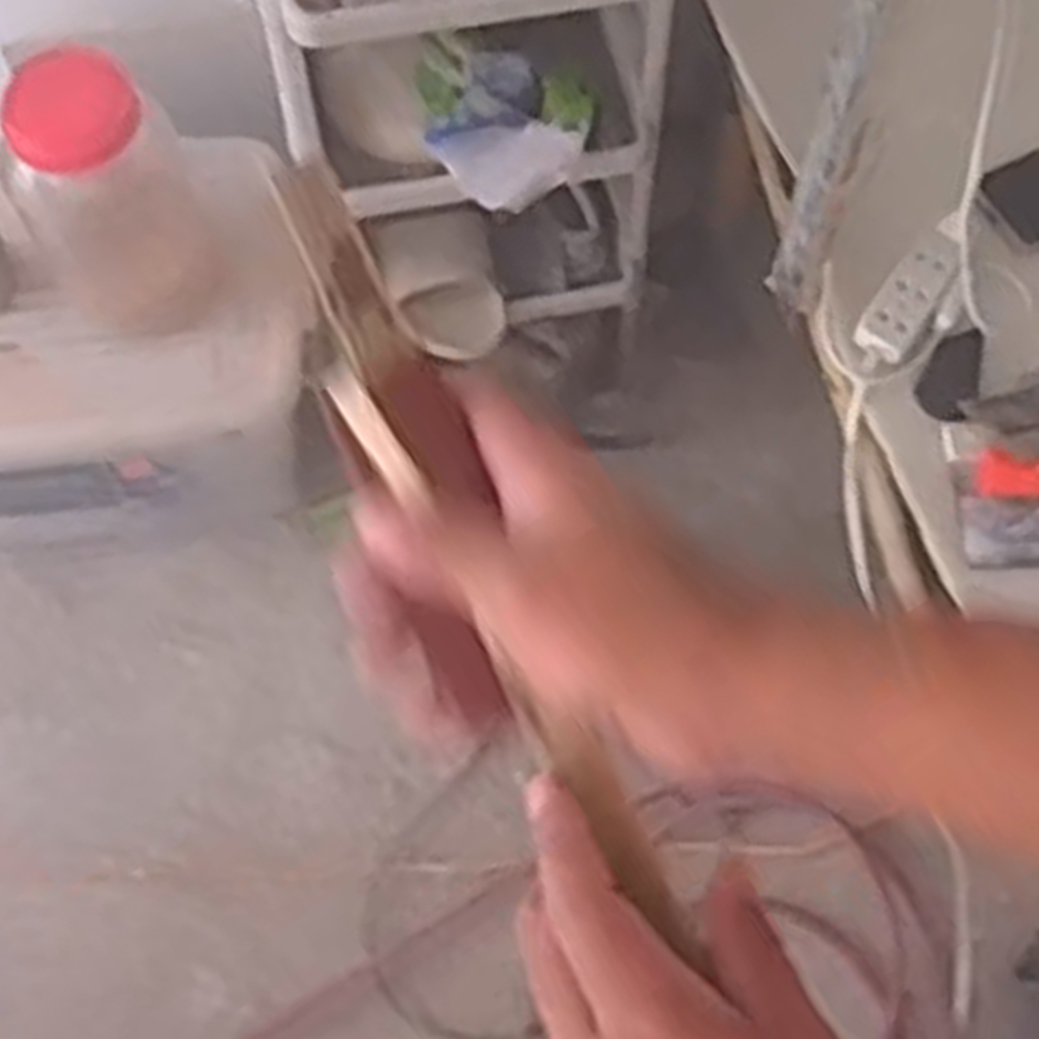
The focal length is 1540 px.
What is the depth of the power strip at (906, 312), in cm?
120.2
